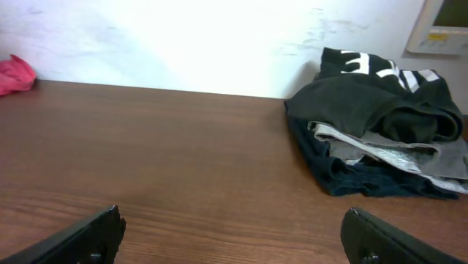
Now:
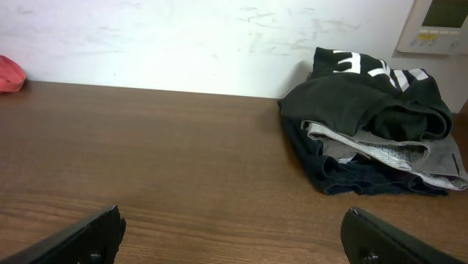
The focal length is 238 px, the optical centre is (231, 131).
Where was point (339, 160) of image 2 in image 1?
[347, 161]
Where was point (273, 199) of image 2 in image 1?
[279, 200]
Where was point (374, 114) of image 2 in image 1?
[383, 116]
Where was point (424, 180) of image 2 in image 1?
[433, 183]
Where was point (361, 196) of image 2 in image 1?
[369, 199]
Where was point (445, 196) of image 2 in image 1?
[455, 199]
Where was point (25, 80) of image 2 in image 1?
[36, 79]
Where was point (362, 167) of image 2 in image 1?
[370, 169]
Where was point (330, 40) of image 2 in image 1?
[339, 40]
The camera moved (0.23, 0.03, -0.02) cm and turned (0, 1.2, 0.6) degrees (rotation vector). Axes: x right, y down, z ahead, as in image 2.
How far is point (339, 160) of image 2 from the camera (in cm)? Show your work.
Same point in image 1: (347, 161)
Lens distortion: small
Without the rotation = (347, 161) rotated by (0, -1.2, -0.6) degrees = (341, 160)
Disparity in x = 341 − 339 = 2 px, too small to triangulate
Depth by eye ≈ 34.6 cm
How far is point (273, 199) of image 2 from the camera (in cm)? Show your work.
Same point in image 1: (279, 200)
Lens distortion: small
Without the rotation = (279, 200) rotated by (0, -1.2, -0.6) degrees = (275, 199)
Disparity in x = 275 − 273 = 2 px, too small to triangulate
Depth by eye ≈ 32.7 cm
